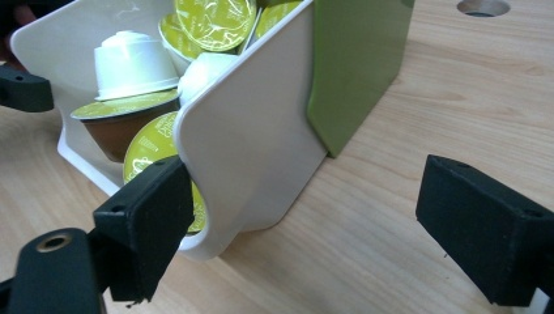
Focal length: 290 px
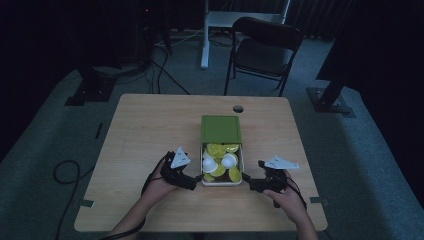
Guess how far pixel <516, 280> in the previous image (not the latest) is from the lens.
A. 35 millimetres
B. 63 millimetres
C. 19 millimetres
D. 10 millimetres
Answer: B.
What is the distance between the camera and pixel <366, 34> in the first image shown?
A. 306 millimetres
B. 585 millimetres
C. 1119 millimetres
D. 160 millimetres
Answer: D.
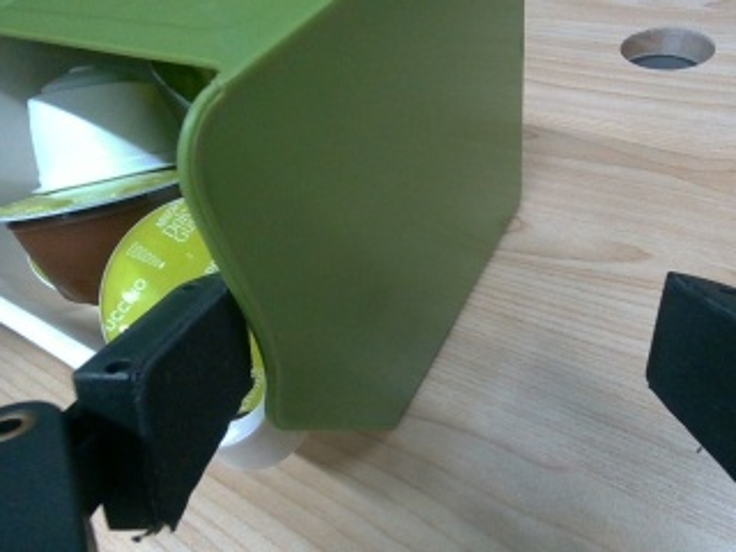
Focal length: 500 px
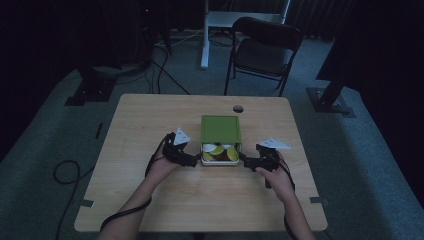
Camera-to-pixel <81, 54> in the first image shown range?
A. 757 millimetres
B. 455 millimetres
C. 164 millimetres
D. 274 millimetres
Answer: C.
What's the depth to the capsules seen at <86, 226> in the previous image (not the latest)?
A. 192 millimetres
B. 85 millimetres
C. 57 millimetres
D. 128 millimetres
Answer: D.
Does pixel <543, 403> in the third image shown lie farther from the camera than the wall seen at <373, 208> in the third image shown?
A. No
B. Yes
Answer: B.
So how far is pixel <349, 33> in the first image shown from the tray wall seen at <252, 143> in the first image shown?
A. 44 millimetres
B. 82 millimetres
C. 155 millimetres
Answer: B.
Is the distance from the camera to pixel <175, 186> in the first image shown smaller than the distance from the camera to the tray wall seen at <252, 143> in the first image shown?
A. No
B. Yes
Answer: B.
